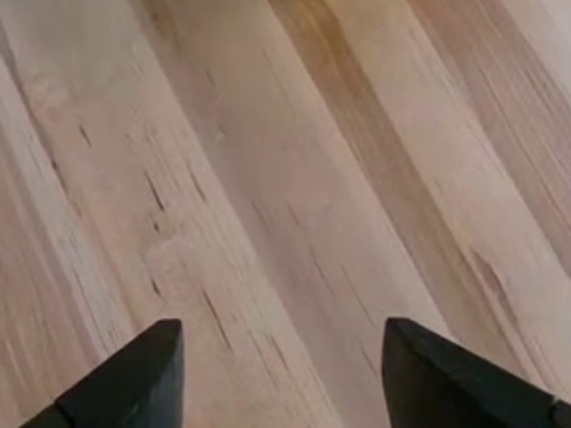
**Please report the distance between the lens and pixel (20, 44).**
210 mm

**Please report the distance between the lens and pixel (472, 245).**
214 mm

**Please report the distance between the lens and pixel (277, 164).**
212 mm

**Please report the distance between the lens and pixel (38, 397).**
187 mm

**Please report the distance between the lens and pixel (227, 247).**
204 mm

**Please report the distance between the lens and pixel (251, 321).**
200 mm

